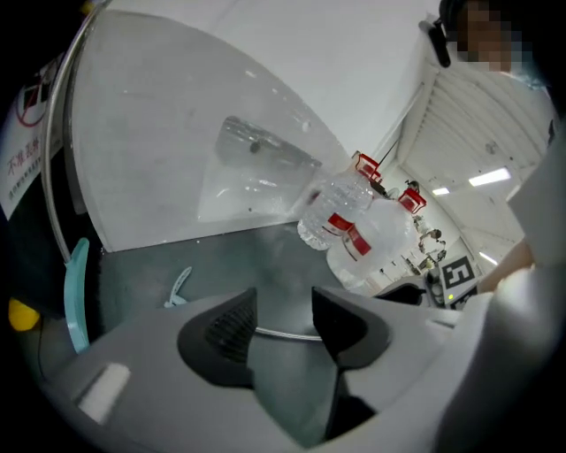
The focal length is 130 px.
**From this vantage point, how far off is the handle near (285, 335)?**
0.309 m

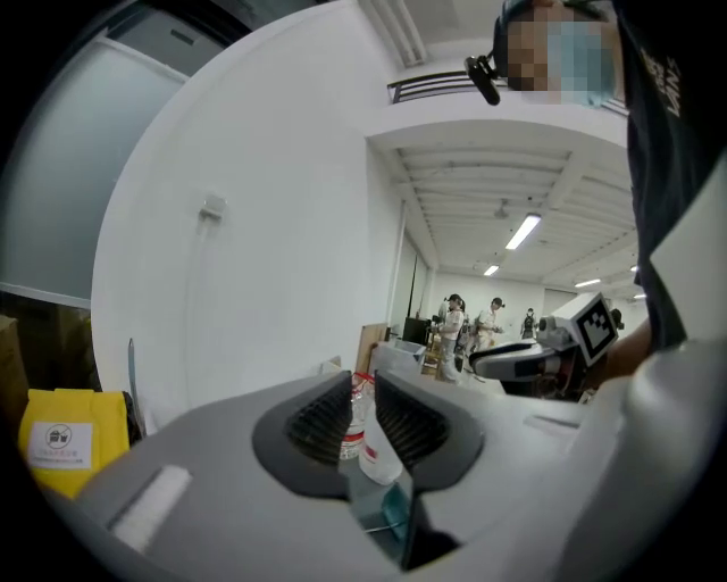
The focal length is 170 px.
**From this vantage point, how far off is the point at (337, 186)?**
1.072 m

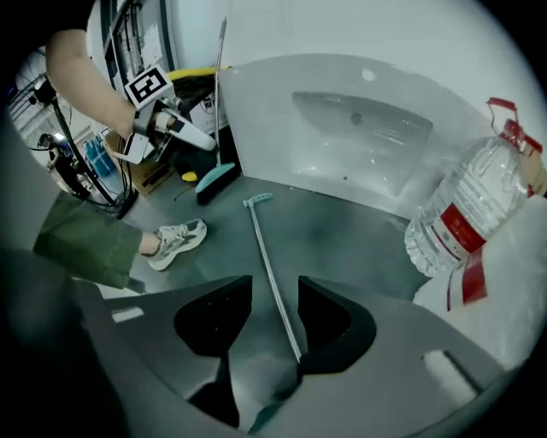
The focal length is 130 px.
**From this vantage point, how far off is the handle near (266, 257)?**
0.381 m

